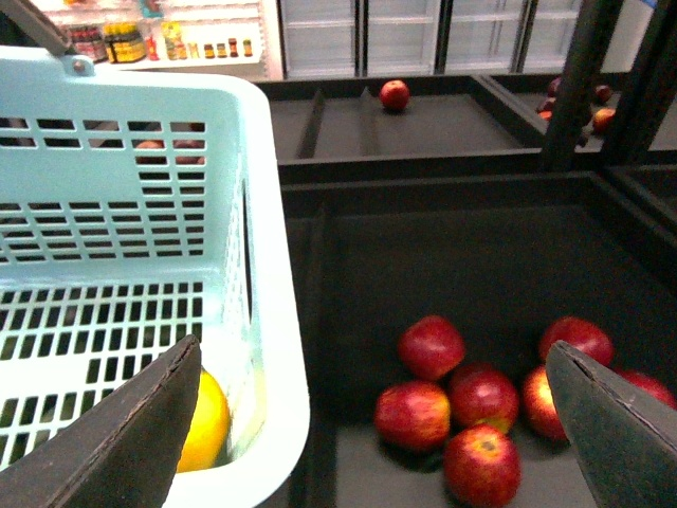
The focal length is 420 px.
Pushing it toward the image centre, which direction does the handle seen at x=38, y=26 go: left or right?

Right

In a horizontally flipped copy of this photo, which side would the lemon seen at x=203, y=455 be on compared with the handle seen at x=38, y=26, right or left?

Left

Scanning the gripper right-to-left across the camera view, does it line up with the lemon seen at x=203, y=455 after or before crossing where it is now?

After

